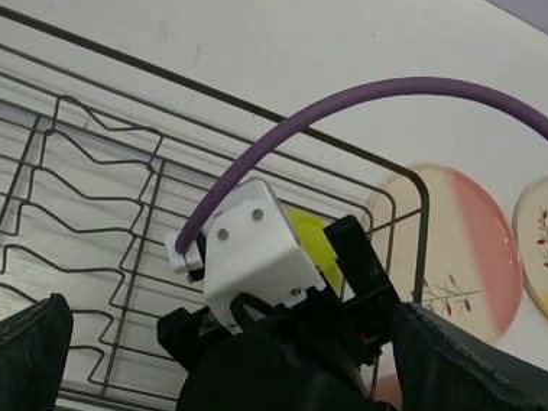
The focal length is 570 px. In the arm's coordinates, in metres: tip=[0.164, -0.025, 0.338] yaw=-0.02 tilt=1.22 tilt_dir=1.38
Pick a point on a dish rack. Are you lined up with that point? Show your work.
Dish rack: at (20, 161)
Spot straight below the gripper: (73, 379)
Error right in the image ≈ -0.059 m
Error up in the image ≈ 0.174 m
Image right, in the arm's axes = (cos(yaw), sin(yaw)) = (cos(-0.02), sin(-0.02)) = (1.000, -0.020)
Image up, in the arm's axes = (-sin(yaw), cos(yaw)) = (0.020, 1.000)
Move = error right · image right + error up · image up = -0.059 · (1.000, -0.020) + 0.174 · (0.020, 1.000) = (-0.056, 0.175) m
Goal = tip + move = (0.164, -0.025) + (-0.056, 0.175) = (0.108, 0.150) m
Distance to move = √((-0.056)² + 0.175²) = 0.184 m
Lined up (within 0.02 m)? 0.184 ≥ 0.02, so no
